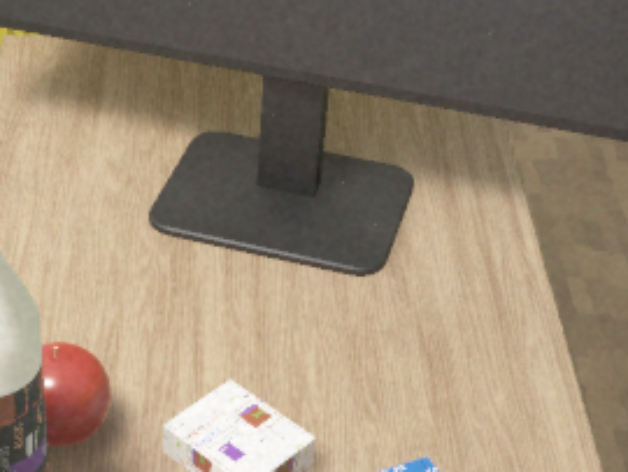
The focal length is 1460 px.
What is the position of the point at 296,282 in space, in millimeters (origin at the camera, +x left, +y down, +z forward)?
(15, 40, 1274)

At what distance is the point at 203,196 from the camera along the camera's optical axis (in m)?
1.35

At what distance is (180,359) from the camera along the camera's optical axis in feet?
3.88

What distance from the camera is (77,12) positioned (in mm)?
1294

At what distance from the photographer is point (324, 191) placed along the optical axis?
53.84 inches

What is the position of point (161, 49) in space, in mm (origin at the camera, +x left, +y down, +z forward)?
(135, -166, 1295)

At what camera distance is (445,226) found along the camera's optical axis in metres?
1.35

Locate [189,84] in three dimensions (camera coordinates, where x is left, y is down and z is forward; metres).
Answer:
(0.129, -0.158, 1.522)

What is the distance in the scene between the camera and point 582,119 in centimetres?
123.3

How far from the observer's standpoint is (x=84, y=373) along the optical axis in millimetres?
1063

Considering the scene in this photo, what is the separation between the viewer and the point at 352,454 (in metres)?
1.11

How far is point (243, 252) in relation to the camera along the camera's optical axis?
4.272 ft
